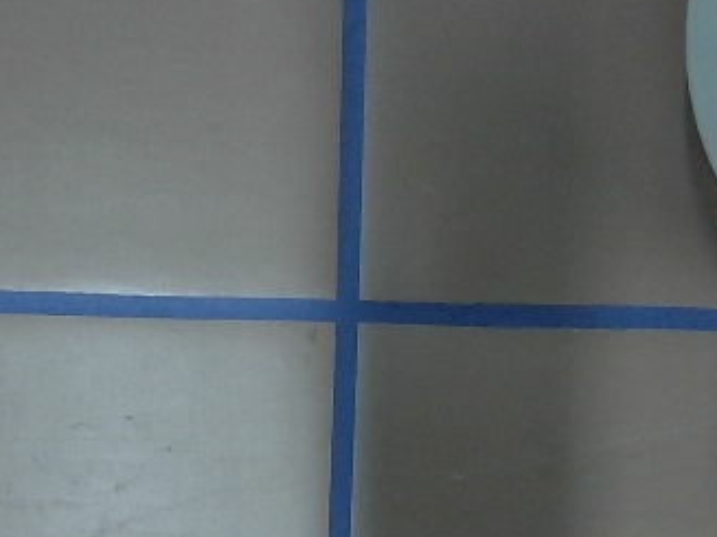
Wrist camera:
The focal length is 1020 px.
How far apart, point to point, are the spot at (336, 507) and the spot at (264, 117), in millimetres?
175

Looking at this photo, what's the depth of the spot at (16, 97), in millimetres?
435

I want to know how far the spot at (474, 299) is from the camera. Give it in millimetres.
447

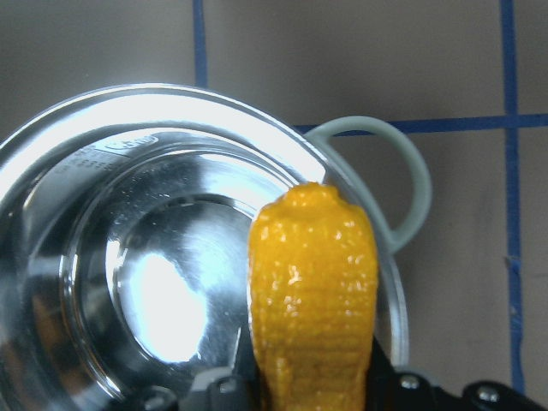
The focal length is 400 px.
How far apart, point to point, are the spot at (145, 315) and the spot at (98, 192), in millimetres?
88

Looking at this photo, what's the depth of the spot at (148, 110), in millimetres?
176

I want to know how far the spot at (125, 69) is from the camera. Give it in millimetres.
330

